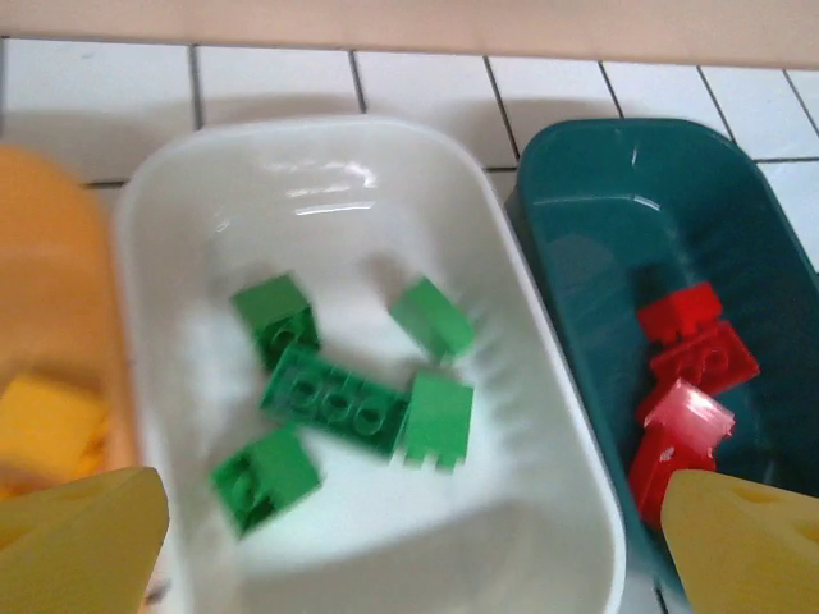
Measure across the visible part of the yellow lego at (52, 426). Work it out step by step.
Real size ≈ 3.5 cm
Endpoints: (39, 473), (65, 384)
Apparent size = √((65 − 39)² + (473 − 384)²) = 93 px
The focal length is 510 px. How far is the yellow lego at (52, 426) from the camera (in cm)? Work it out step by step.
Depth = focal length × real size / apparent size = 510 × 3.5 / 93 = 19.2 cm
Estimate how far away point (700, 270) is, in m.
0.328
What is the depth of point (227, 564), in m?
0.208
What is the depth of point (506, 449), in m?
0.255
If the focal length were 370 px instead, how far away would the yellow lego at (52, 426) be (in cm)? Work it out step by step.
Depth = focal length × real size / apparent size = 370 × 3.5 / 93 = 13.9 cm
